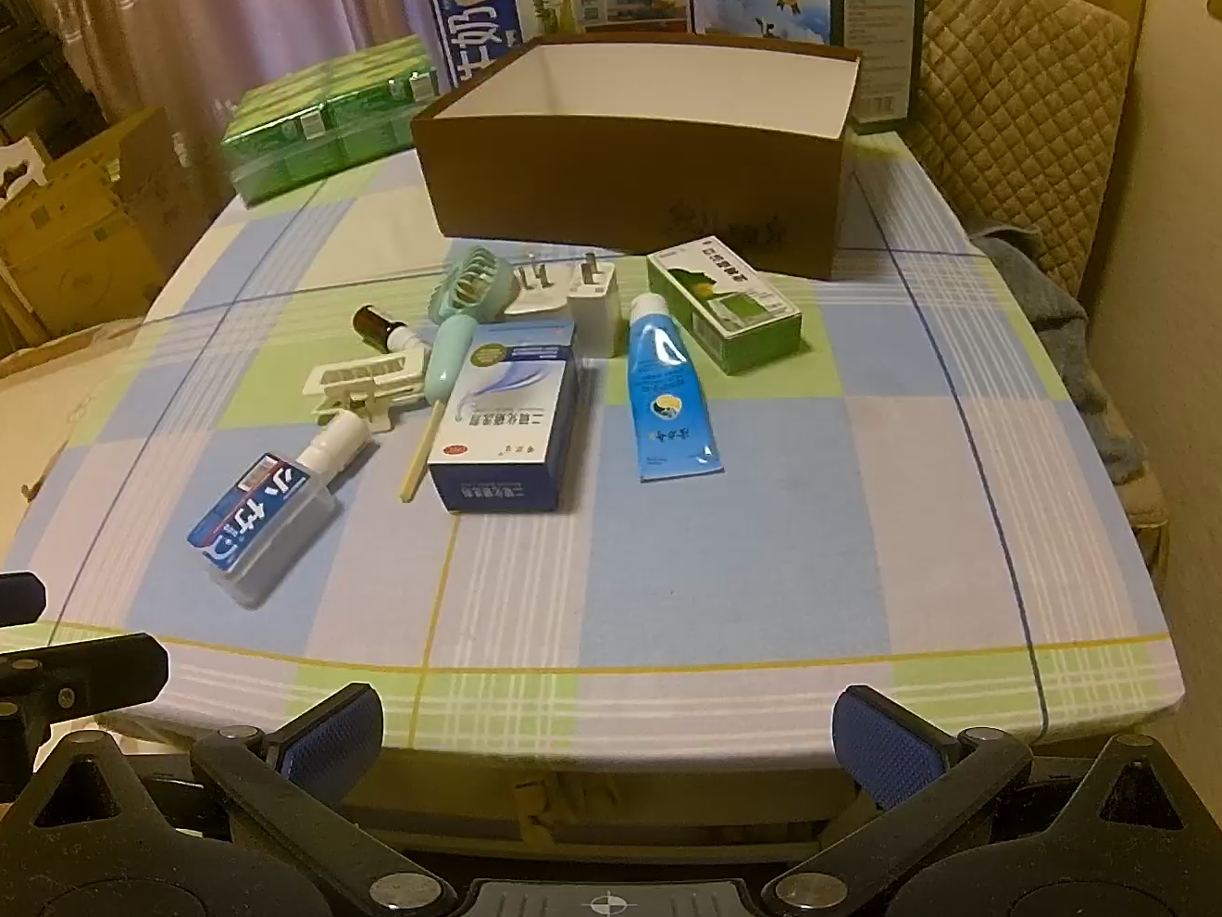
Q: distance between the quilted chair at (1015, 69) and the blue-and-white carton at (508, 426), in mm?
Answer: Just about 851 mm.
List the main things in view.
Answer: A checked tablecloth, an open brown box, a blue tube, small cartons, a clear bottle with a white cap, a mint-green item, white plugs and a green plastic-wrapped pack are in view.
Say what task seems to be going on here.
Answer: Sorting or packing small household items
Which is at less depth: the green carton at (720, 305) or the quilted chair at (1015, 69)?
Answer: Going with the green carton.
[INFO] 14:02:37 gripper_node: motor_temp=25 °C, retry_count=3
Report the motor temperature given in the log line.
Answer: 25 °C
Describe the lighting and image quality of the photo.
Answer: The scene has warm indoor light, with a slightly soft image and wide-angle distortion.
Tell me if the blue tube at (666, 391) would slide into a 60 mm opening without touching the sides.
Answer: yes
